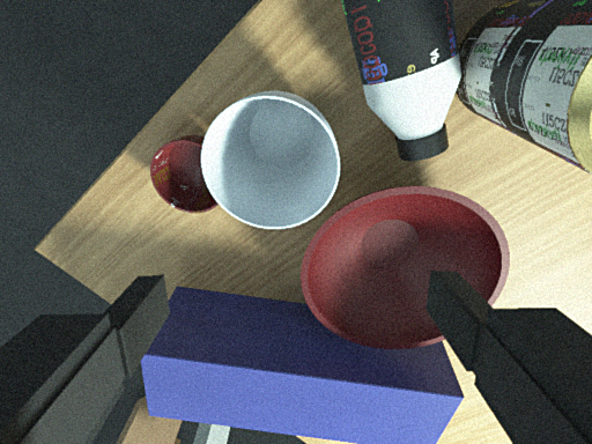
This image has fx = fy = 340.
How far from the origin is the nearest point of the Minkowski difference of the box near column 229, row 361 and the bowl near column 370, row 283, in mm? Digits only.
7

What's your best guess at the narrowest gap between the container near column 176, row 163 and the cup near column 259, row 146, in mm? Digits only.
9

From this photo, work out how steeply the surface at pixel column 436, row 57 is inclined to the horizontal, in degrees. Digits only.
21

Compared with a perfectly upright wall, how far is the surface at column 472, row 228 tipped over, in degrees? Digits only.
39

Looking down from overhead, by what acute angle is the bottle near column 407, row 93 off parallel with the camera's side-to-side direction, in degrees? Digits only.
70

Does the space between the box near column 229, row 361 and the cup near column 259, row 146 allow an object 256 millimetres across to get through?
no

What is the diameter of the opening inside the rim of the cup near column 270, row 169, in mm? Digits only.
72

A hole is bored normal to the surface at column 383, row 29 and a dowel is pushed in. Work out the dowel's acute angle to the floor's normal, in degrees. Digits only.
28

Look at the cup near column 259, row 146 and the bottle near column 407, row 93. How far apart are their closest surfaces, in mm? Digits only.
27

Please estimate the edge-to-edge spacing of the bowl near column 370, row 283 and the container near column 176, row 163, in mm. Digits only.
69

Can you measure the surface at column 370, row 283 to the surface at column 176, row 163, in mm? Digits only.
183

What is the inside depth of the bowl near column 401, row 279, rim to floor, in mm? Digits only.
46

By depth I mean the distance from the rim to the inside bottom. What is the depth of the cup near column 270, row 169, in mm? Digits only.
67

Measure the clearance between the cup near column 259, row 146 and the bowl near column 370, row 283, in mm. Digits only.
17

